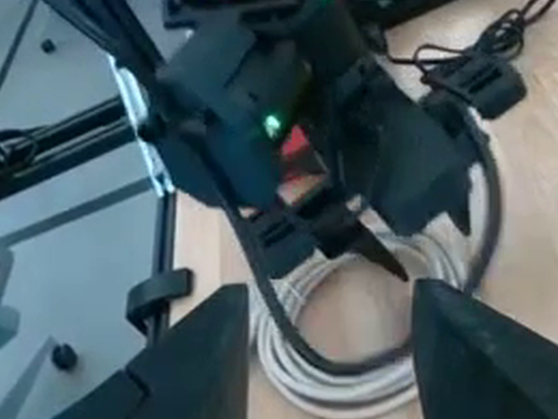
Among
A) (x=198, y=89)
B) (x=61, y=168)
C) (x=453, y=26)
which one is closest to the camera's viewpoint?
(x=198, y=89)

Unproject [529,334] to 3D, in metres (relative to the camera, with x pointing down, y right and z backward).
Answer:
(0.015, 0.030, -0.084)

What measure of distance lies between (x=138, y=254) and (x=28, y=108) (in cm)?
132.3

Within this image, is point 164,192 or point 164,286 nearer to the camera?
point 164,286

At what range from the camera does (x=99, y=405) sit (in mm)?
66

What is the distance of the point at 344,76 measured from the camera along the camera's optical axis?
357mm

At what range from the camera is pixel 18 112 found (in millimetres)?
3006

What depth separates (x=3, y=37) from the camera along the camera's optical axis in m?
3.71

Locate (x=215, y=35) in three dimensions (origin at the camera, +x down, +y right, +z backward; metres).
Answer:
(-0.077, -0.028, -0.306)

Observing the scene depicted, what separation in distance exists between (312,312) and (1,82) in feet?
10.54

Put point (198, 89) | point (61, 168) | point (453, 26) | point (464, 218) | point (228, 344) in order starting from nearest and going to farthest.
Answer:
point (228, 344) → point (198, 89) → point (464, 218) → point (453, 26) → point (61, 168)

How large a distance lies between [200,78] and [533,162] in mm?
295

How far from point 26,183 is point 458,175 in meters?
0.58

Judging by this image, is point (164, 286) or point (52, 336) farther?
point (52, 336)

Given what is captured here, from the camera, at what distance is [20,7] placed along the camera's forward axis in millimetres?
3916

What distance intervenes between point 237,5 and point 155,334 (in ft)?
1.03

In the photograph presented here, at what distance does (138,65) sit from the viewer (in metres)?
0.68

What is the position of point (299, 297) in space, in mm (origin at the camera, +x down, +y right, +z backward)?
(63, 14, -500)

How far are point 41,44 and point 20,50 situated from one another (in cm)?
17.7

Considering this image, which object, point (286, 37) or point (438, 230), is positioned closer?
point (286, 37)

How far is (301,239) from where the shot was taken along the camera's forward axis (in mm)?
395

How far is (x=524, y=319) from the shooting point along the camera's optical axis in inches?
16.43

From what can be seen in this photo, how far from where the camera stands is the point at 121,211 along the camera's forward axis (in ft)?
7.21
